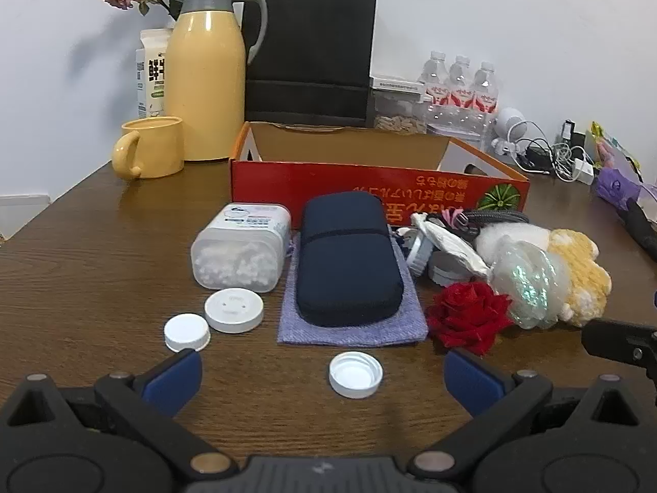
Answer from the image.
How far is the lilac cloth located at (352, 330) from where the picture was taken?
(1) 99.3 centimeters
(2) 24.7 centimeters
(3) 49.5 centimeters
2

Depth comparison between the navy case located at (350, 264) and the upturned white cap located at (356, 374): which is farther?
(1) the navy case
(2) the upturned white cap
1

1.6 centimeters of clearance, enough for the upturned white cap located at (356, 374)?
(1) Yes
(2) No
2

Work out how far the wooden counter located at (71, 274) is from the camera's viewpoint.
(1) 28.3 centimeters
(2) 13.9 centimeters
1

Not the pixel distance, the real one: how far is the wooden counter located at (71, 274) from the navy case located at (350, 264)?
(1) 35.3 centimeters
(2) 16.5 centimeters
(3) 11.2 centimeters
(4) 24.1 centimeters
4

